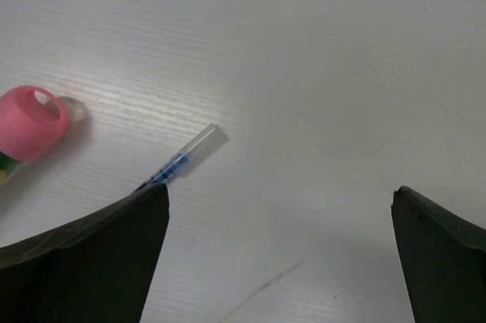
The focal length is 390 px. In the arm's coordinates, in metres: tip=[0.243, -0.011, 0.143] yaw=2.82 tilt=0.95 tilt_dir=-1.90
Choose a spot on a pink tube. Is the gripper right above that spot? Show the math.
Pink tube: pixel (16, 132)
Going straight down, the gripper lands at: (286, 184)
Error right in the picture ≈ -0.167 m
Error up in the picture ≈ 0.033 m
Picture right, in the arm's axes = (cos(yaw), sin(yaw)) = (cos(2.82), sin(2.82)) = (-0.949, 0.316)
Picture up, in the arm's axes = (-sin(yaw), cos(yaw)) = (-0.316, -0.949)
Move = error right × picture right + error up × picture up = -0.167 × (-0.949, 0.316) + 0.033 × (-0.316, -0.949) = (0.148, -0.084) m
New position = tip + move = (0.243, -0.011) + (0.148, -0.084) = (0.391, -0.095) m
Distance to move = √(0.148² + (-0.084)²) = 0.170 m
Lined up (within 0.02 m)? 0.170 ≥ 0.02, so no
